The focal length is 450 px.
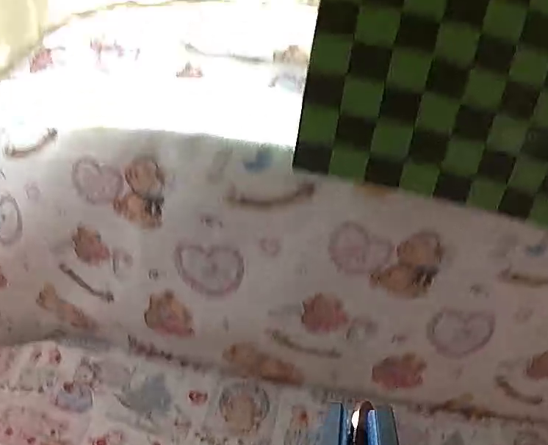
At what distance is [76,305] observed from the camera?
25.2 cm

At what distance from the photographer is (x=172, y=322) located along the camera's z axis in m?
0.240

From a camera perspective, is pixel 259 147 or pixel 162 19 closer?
pixel 259 147

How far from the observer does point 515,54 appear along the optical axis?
12.6cm

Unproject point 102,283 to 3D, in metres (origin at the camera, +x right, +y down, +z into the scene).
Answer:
(-0.097, 0.030, 0.240)

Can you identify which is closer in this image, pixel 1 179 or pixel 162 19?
pixel 1 179

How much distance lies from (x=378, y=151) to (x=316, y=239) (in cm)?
5.8

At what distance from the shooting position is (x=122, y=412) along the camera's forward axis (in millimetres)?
218

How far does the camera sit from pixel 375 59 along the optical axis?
0.140m

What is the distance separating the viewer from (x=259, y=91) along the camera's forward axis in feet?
0.849

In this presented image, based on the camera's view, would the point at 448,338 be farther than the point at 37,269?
No

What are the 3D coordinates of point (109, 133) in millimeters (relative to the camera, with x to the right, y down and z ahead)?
(-78, -44, 201)

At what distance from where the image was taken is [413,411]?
0.233 m

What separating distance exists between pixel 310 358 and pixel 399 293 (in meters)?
0.063

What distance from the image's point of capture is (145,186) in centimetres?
20.8

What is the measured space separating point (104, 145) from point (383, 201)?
130 mm

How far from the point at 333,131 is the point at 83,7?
4.54 inches

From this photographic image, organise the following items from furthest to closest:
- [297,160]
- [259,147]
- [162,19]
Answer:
[162,19] > [259,147] > [297,160]

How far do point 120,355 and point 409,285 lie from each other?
174mm

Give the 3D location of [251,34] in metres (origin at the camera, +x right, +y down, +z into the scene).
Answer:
(-0.018, -0.120, 0.271)

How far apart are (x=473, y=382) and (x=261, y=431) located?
0.399ft

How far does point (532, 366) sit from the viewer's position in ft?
0.690

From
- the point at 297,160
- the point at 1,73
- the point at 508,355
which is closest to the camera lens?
the point at 1,73
